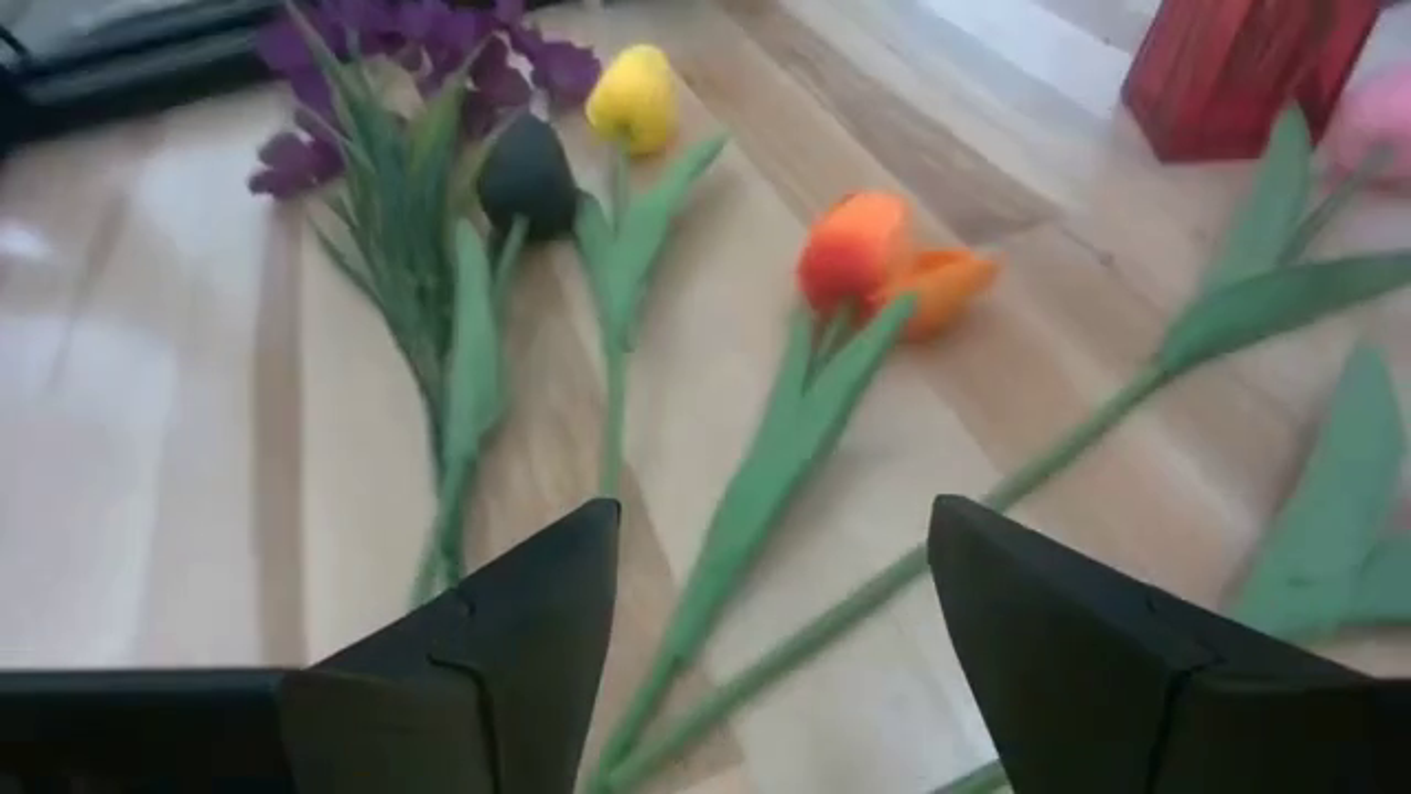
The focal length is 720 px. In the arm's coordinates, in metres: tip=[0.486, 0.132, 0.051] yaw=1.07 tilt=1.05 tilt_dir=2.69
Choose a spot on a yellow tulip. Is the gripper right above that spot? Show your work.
Yellow tulip: at (633, 100)
Spot straight below the gripper: (782, 665)
Error right in the picture ≈ -0.042 m
Error up in the picture ≈ 0.205 m
Picture right, in the arm's axes = (cos(yaw), sin(yaw)) = (cos(1.07), sin(1.07)) = (0.480, 0.877)
Picture up, in the arm's axes = (-sin(yaw), cos(yaw)) = (-0.877, 0.480)
Move = error right × picture right + error up × picture up = -0.042 × (0.480, 0.877) + 0.205 × (-0.877, 0.480) = (-0.200, 0.062) m
Goal = tip + move = (0.486, 0.132) + (-0.200, 0.062) = (0.286, 0.194) m
Distance to move = √((-0.200)² + 0.062²) = 0.209 m
Lined up (within 0.02 m)? 0.209 ≥ 0.02, so no
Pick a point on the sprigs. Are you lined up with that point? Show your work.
Sprigs: at (400, 69)
Spot straight below the gripper: (782, 665)
Error right in the picture ≈ -0.158 m
Error up in the picture ≈ 0.272 m
Picture right, in the arm's axes = (cos(yaw), sin(yaw)) = (cos(1.07), sin(1.07)) = (0.480, 0.877)
Picture up, in the arm's axes = (-sin(yaw), cos(yaw)) = (-0.877, 0.480)
Move = error right × picture right + error up × picture up = -0.158 × (0.480, 0.877) + 0.272 × (-0.877, 0.480) = (-0.314, -0.008) m
Goal = tip + move = (0.486, 0.132) + (-0.314, -0.008) = (0.172, 0.124) m
Distance to move = √((-0.314)² + (-0.008)²) = 0.314 m
Lined up (within 0.02 m)? 0.314 ≥ 0.02, so no
